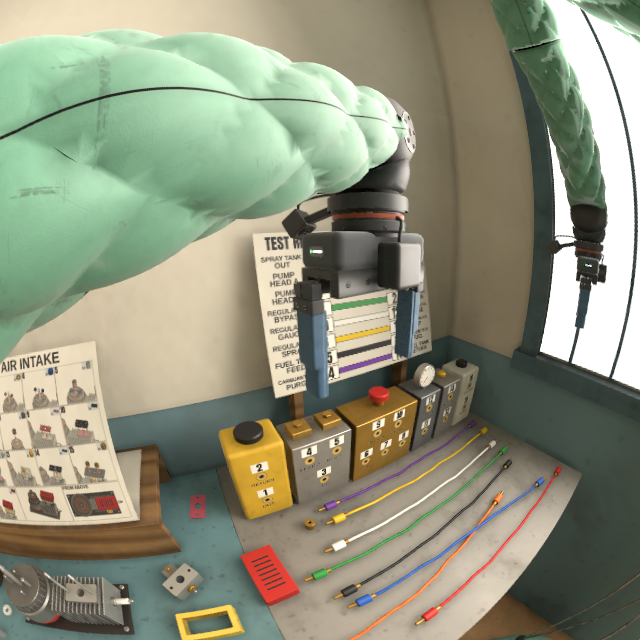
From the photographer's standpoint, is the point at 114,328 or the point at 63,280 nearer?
the point at 63,280

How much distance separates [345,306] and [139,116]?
524 mm

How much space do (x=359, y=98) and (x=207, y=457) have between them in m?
0.684

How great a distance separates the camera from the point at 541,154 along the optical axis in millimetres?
422

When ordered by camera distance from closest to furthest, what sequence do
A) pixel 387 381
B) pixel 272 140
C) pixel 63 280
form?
pixel 63 280 < pixel 272 140 < pixel 387 381

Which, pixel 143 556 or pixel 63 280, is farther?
pixel 143 556

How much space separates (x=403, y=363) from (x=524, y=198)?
55.3cm

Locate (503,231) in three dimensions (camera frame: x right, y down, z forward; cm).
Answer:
(50.1, -24.2, 61.5)

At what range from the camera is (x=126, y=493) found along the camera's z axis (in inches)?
11.83

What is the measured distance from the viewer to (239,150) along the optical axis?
6.4 cm

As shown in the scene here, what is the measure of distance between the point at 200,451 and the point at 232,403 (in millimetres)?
149

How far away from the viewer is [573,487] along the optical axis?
365 millimetres

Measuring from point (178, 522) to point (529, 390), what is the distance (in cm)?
91.5

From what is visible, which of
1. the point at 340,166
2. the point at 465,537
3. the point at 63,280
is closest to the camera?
the point at 63,280

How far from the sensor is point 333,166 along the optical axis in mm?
113

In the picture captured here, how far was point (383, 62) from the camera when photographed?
503 millimetres

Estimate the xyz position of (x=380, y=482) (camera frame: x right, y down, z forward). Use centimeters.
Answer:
(13.1, 35.3, 52.1)

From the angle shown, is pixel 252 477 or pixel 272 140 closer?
pixel 272 140

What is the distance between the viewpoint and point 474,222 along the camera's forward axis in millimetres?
693

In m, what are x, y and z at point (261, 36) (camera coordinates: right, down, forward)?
(-0.127, -0.615, 0.364)

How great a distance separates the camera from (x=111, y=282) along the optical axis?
0.206 feet

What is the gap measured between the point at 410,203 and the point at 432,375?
1.425 ft

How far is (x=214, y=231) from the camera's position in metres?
0.102
